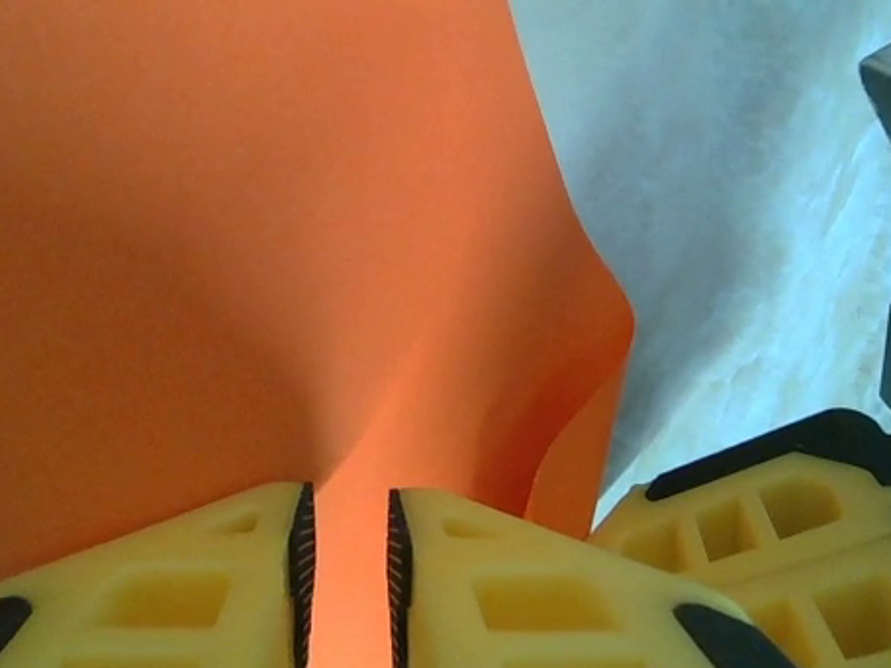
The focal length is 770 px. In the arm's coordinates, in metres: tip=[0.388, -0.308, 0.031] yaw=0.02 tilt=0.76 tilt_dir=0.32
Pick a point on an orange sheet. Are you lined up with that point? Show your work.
Orange sheet: pixel (153, 204)
Spot straight below the gripper: (292, 481)
Offset right in the picture ~ -0.018 m
Offset up in the picture ~ 0.040 m
Picture right, in the arm's axes = (cos(yaw), sin(yaw)) = (cos(0.02), sin(0.02)) = (1.000, 0.020)
Picture up, in the arm's axes = (-sin(yaw), cos(yaw)) = (-0.020, 1.000)
Move = offset right * picture right + offset up * picture up = -0.018 * (1.000, 0.020) + 0.040 * (-0.020, 1.000) = (-0.019, 0.040) m
Target = tip + move = (0.388, -0.308) + (-0.019, 0.040) = (0.369, -0.268) m
Length of the move = sqrt((-0.019)**2 + 0.040**2) = 0.044 m
Lined up (within 0.02 m)? 0.044 >= 0.02, so no
